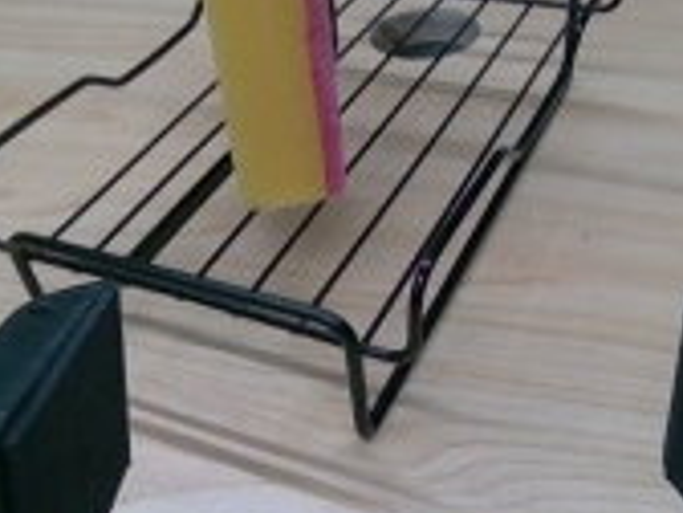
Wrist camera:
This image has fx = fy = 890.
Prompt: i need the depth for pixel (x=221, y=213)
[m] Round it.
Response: 0.32 m

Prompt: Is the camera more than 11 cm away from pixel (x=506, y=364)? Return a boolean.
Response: true

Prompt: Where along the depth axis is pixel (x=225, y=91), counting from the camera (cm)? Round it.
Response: 23 cm

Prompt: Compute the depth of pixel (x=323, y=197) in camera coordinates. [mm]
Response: 256 mm

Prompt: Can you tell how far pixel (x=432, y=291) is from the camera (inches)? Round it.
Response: 11 in

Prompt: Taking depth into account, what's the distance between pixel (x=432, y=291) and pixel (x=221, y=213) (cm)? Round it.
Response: 9 cm

